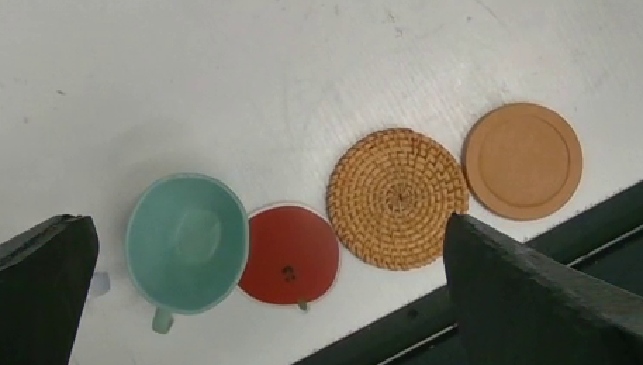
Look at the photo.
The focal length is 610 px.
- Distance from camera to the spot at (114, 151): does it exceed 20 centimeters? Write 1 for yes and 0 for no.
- 1
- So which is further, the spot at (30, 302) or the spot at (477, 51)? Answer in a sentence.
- Of the pair the spot at (30, 302) and the spot at (477, 51), the one farther out is the spot at (477, 51).
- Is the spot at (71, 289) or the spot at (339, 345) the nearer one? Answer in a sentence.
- Of the spot at (71, 289) and the spot at (339, 345), the camera is closer to the spot at (71, 289).
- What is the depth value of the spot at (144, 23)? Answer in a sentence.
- The spot at (144, 23) sits 47.4 centimeters from the camera.
